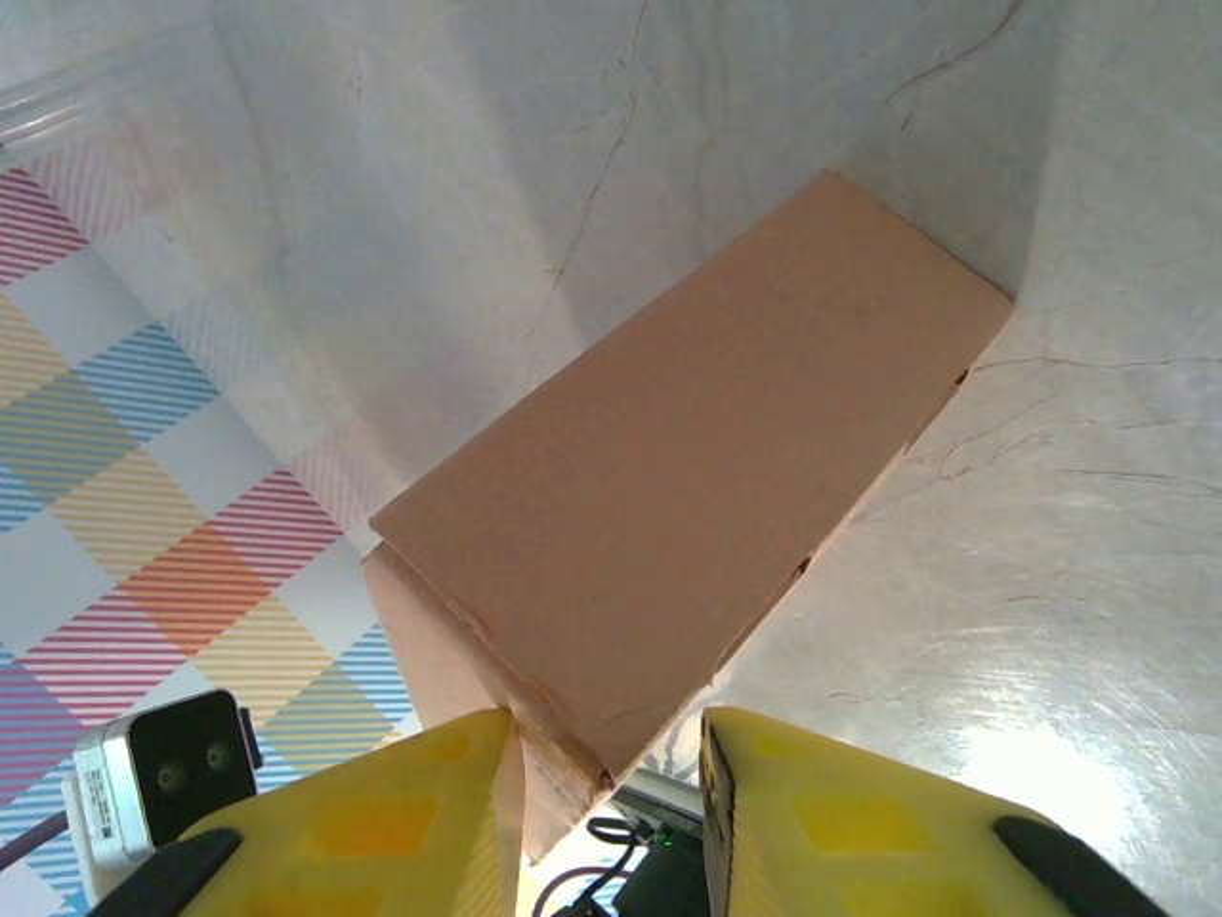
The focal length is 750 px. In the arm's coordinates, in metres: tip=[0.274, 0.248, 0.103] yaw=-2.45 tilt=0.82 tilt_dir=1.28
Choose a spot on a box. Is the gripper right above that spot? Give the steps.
Box: pixel (569, 574)
Going straight down, the gripper lands at: (614, 744)
Offset right in the picture ≈ -0.012 m
Offset up in the picture ≈ 0.019 m
Picture right, in the arm's axes = (cos(yaw), sin(yaw)) = (cos(-2.45), sin(-2.45)) = (-0.770, -0.638)
Picture up, in the arm's axes = (-sin(yaw), cos(yaw)) = (0.638, -0.770)
Move = offset right * picture right + offset up * picture up = -0.012 * (-0.770, -0.638) + 0.019 * (0.638, -0.770) = (0.021, -0.007) m
Target = tip + move = (0.274, 0.248) + (0.021, -0.007) = (0.295, 0.241) m
Distance to move = sqrt(0.021^2 + (-0.007)^2) = 0.022 m
Lined up (within 0.02 m)? 0.022 >= 0.02, so no
